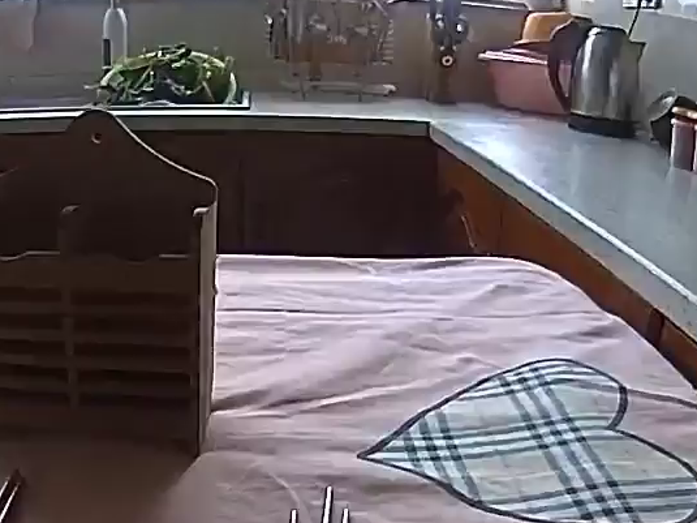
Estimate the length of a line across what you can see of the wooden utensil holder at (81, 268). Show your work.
Physical span ≈ 18.8 cm
Edges: (75, 434), (83, 114)
Span in the image = √((83 − 75)² + (434 − 114)²) = 320 px
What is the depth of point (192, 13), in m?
1.915
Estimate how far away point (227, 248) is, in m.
1.576
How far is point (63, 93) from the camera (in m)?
1.876
